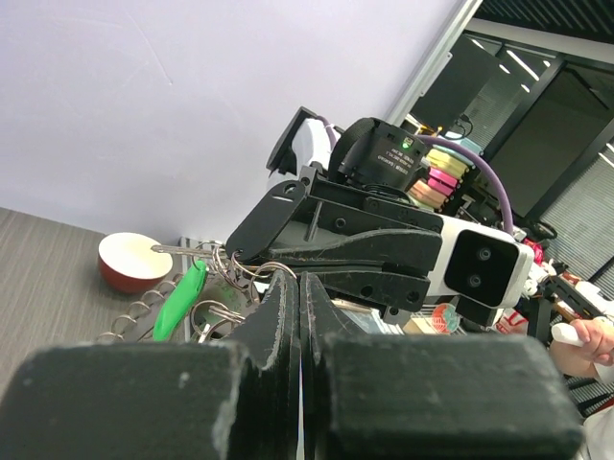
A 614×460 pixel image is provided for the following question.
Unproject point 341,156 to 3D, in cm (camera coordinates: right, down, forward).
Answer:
(2.7, -6.1, 30.4)

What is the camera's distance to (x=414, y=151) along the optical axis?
294 mm

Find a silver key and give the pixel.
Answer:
(182, 251)

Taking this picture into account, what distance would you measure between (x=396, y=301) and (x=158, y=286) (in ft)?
1.784

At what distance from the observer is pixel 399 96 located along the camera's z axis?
0.806 metres

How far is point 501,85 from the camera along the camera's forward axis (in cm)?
464.7

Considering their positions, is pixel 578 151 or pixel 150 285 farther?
pixel 578 151

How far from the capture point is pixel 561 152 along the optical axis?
13.119ft

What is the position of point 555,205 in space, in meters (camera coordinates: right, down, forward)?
(2.656, -0.283, 3.993)

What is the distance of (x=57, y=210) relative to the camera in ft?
2.363

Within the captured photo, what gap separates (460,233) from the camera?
24.2 cm

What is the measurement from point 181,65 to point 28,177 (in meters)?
0.345

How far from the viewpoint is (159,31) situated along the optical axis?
607mm

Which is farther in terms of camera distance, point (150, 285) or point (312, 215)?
point (150, 285)

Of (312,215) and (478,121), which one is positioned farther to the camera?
(478,121)

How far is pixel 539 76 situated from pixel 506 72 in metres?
0.442

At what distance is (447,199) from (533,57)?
1.905 metres

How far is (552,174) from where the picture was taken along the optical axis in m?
4.026

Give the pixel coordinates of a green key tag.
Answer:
(182,299)
